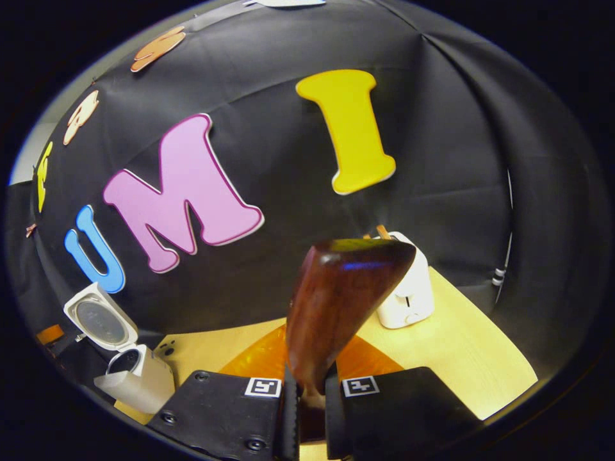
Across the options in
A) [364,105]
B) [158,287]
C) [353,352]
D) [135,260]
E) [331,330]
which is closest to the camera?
[331,330]

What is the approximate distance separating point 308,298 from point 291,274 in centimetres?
45.2

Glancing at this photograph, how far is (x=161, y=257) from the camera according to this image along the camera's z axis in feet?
1.37

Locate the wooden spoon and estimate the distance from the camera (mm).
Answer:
(343, 301), 60 mm

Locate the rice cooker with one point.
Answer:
(132,378)

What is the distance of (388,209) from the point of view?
47.2 cm

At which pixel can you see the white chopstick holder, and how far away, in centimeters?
(407, 291), 31.4 centimeters

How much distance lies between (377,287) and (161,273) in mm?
578

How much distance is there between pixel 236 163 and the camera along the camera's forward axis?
1.200 ft

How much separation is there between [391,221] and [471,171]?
273mm

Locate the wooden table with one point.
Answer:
[469, 359]

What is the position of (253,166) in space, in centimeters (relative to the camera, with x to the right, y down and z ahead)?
(-10.5, -14.3, 37.4)

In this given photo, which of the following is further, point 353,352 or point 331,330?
point 353,352

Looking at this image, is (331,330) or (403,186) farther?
(403,186)

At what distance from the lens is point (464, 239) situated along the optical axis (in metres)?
0.45

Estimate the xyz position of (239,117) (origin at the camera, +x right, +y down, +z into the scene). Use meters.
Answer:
(-0.130, -0.250, 0.327)

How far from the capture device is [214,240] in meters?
0.42

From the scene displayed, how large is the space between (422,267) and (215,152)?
0.46 meters

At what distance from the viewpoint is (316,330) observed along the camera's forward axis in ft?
0.21

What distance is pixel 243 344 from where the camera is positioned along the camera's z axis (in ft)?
1.63

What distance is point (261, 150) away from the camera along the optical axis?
36.4cm
